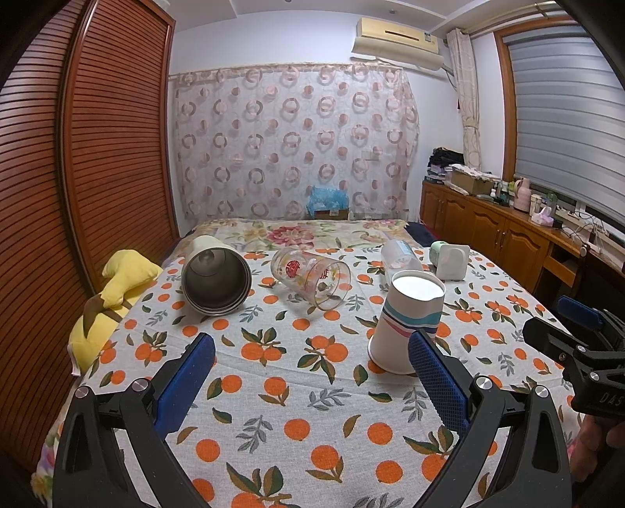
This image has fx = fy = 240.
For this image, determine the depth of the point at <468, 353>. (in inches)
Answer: roughly 8.8 inches
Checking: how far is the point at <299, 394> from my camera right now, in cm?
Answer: roughly 19.5 centimetres
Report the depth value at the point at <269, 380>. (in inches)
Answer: roughly 8.2 inches
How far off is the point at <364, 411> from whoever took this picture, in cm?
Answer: roughly 17.7 centimetres
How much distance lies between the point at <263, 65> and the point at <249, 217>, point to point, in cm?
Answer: roughly 151.0 centimetres
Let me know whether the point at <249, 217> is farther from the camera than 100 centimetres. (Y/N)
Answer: Y
